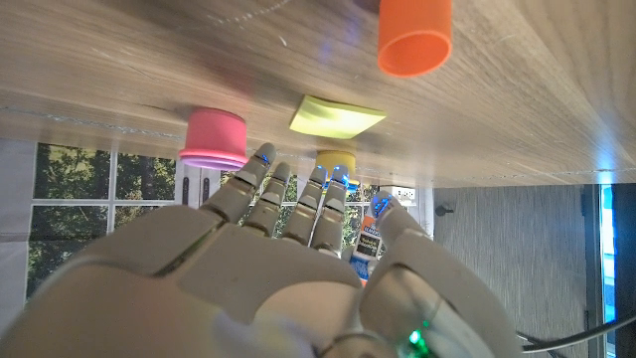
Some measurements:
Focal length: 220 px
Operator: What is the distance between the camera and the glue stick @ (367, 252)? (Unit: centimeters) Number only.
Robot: 23.6
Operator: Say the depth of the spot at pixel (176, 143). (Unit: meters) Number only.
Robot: 0.370
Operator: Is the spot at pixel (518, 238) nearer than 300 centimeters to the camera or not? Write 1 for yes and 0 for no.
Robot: 1
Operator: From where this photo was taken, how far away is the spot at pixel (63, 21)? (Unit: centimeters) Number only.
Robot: 11.5
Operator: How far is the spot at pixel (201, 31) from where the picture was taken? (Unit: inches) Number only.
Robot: 4.6
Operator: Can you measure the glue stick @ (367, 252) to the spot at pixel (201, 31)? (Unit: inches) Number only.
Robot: 8.5
